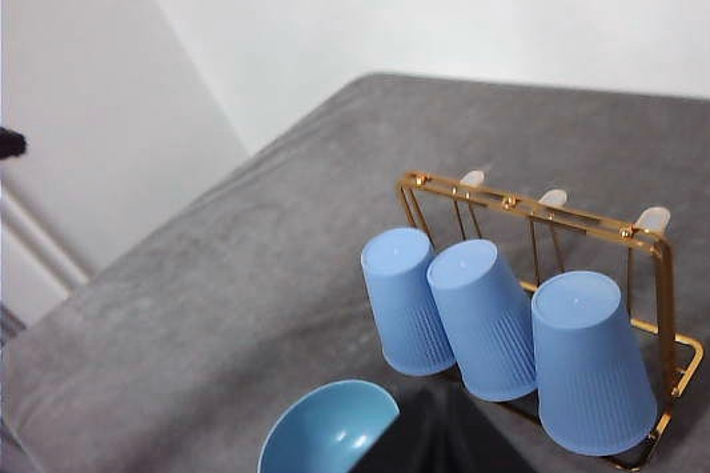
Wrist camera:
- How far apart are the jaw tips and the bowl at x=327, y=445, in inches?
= 16.6
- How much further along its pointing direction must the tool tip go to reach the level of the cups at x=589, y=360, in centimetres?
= 21.7
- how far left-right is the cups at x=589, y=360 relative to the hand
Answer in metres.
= 0.093 right
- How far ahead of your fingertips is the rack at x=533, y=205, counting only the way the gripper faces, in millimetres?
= 300
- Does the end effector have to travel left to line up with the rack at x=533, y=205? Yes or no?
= no
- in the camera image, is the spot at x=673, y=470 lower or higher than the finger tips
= lower
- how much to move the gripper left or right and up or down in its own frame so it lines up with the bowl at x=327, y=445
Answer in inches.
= 3.7 left / 10.2 down
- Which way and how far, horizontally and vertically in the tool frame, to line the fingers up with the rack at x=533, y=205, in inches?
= 2.6 right / 1.6 down
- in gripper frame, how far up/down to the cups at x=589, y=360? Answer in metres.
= 0.116 down
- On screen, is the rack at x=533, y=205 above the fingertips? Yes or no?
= yes
